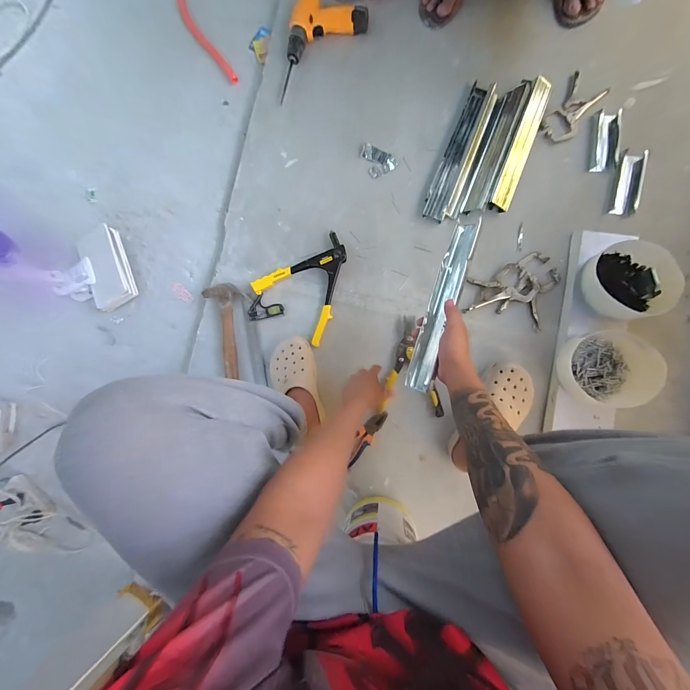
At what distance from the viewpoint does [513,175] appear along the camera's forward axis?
2.270 ft

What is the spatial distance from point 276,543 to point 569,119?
1025 mm

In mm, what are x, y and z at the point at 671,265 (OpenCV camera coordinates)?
(608, -148, 564)

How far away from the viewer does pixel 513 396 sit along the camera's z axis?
63.7cm

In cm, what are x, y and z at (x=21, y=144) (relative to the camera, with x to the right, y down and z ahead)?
(-93.6, -58.1, 87.7)

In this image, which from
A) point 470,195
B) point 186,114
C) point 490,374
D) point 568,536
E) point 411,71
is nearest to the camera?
point 568,536

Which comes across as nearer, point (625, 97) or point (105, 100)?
point (625, 97)

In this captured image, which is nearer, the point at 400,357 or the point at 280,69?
the point at 400,357

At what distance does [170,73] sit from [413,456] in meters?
1.263

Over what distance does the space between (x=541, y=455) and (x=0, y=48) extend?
1.858 meters

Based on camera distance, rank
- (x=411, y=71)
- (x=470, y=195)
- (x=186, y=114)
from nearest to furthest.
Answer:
(x=470, y=195) → (x=411, y=71) → (x=186, y=114)

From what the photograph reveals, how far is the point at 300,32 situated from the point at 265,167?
0.356 m

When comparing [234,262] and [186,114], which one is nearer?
[234,262]

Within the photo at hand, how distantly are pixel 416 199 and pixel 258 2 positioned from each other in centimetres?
79.5

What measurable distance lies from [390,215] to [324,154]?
0.245 metres

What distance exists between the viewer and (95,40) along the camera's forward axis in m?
0.924

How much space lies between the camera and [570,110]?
71.5cm

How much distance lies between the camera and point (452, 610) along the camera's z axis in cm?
30.7

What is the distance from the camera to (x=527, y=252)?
0.704 m

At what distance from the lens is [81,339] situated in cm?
85.1

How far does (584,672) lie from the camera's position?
0.660 ft

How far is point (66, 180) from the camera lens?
2.858ft

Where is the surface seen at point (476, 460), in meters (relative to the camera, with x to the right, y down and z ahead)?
(0.153, 0.135, 0.353)
